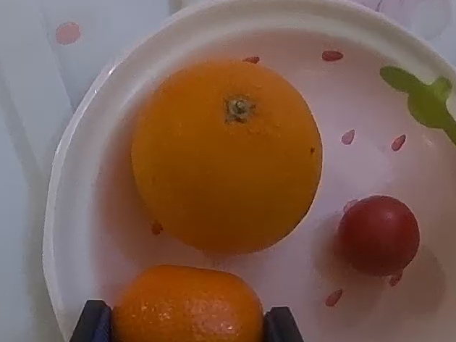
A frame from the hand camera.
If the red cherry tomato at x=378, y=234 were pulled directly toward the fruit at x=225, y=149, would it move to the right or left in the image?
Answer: left
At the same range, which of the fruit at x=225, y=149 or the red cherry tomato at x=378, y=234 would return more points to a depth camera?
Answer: the fruit
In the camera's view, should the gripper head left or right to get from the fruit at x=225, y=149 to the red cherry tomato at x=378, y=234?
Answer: right
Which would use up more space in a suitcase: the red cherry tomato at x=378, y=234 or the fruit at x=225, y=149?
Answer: the fruit
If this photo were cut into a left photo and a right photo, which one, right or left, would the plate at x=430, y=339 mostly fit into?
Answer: right
